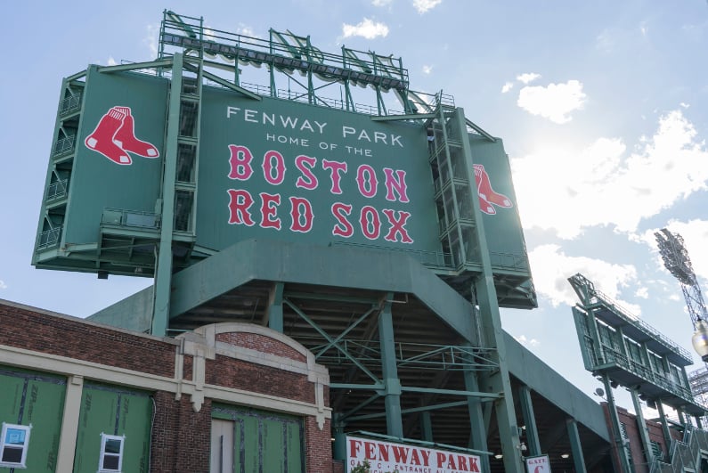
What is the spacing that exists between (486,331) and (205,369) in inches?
785

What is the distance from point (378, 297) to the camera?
34.6 metres

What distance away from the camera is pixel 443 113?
45.0 metres

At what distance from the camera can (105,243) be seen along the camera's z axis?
35.4 m

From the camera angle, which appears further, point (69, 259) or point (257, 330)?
point (69, 259)

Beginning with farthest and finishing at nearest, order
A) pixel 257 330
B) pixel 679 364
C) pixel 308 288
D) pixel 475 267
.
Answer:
pixel 679 364 > pixel 475 267 > pixel 308 288 > pixel 257 330

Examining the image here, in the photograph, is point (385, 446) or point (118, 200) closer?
point (385, 446)

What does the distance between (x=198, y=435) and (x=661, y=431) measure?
155ft

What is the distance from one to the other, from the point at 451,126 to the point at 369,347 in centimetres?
1681

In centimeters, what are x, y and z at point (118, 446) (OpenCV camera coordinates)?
(-624, 556, 1998)

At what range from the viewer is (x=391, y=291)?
3378cm

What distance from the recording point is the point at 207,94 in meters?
40.9

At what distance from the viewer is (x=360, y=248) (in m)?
36.6

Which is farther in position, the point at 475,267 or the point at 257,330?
the point at 475,267

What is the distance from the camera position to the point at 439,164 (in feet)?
144

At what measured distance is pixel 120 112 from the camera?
38625mm

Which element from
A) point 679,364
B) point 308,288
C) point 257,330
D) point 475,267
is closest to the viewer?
point 257,330

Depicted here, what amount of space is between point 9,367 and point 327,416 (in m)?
10.4

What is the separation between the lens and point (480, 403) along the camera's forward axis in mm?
37062

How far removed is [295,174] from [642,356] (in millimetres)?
32657

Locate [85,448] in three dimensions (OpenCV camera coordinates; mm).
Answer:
(-6860, 5406, 19266)

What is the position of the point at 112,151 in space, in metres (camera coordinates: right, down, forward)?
(-11.96, -4.19, 37.44)

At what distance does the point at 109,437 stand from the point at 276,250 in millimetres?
13808
